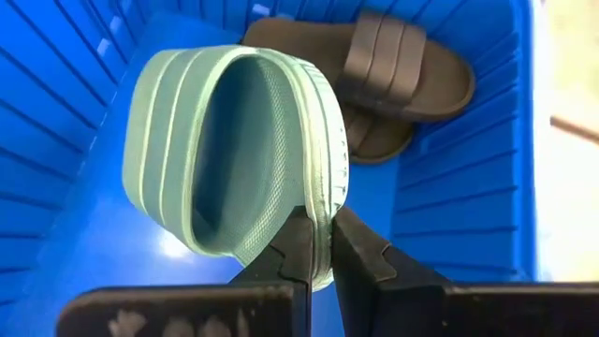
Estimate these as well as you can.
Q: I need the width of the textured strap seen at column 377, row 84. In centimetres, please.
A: roughly 7.4cm
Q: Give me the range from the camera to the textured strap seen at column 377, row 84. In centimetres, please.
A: It's 30.7cm away.
